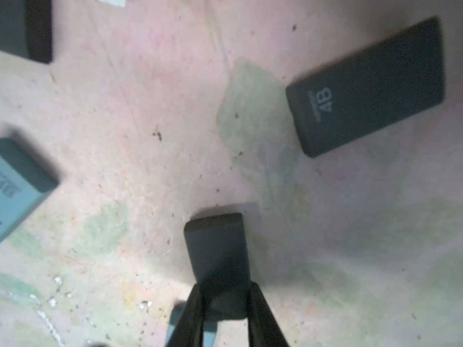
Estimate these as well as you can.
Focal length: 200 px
1. Jaw opening for the black eraser located at (383,84)?
(A) 0.053 m (B) 0.005 m (C) 0.025 m (D) 0.012 m
(C)
